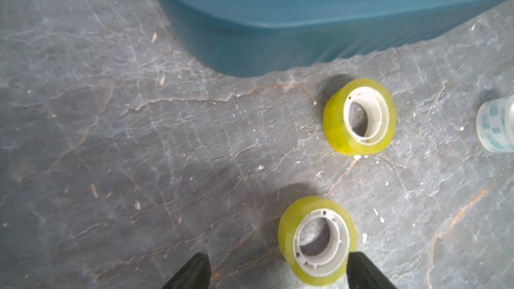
Input: Determine the displacement, expressed in the gripper frame, that brings the fingertips to the tape roll at (321, 269).
A. left by 1 inch, down by 1 inch, forward by 0 inches B. right by 1 inch, down by 1 inch, forward by 0 inches
Output: B
Input: How does the arm need to move the fingertips, in the gripper frame, to reach the white roll at (501, 136)?
A. right by 8 inches, up by 1 inch, forward by 3 inches B. right by 8 inches, down by 1 inch, forward by 3 inches C. left by 8 inches, down by 1 inch, forward by 3 inches D. left by 8 inches, up by 1 inch, forward by 3 inches
Output: A
